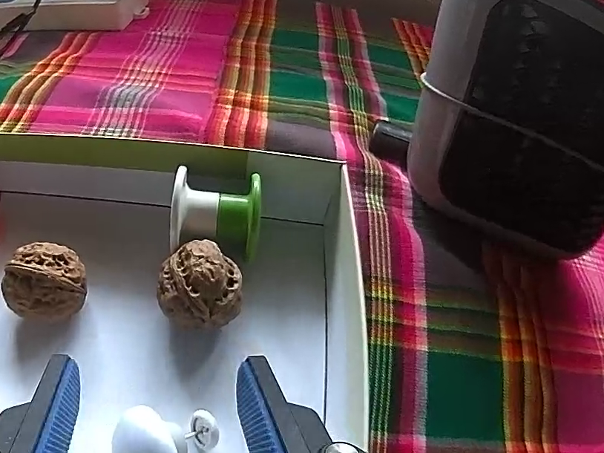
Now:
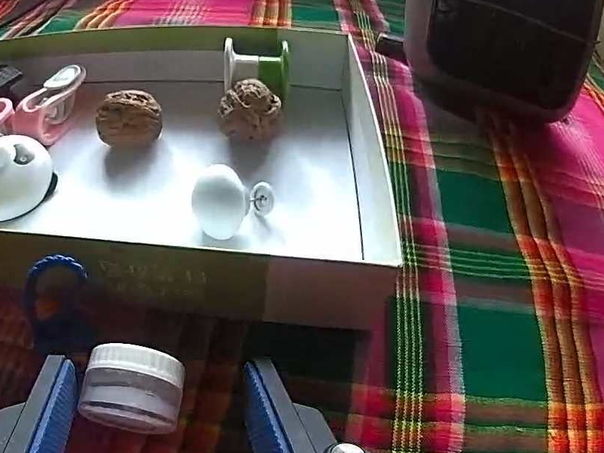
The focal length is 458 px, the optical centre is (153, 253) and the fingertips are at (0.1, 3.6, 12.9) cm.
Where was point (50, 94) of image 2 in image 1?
out of view
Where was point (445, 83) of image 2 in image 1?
[454, 216]
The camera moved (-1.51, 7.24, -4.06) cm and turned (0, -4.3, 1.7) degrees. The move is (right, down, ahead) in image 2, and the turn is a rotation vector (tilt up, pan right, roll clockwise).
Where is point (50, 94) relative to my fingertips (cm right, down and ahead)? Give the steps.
Match in image 1: out of view, so can't triangulate
Estimated depth ≈ 21.9 cm
Right of the camera ≈ -5.2 cm
Down from the camera ≈ -8.1 cm
Offset = (right, down, depth) − fingertips = (-5.2, -8.1, 21.9) − (0.1, 3.6, 12.9) = (-5.3, -11.7, 9.0) cm
Between the fingers? no
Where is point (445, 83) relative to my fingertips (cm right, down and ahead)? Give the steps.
Match in image 1: (454, 216)
Lens distortion: too large to triangulate
Estimated depth ≈ 20.3 cm
Right of the camera ≈ 16.2 cm
Down from the camera ≈ -9.4 cm
Offset = (right, down, depth) − fingertips = (16.2, -9.4, 20.3) − (0.1, 3.6, 12.9) = (16.1, -13.0, 7.4) cm
Between the fingers? no
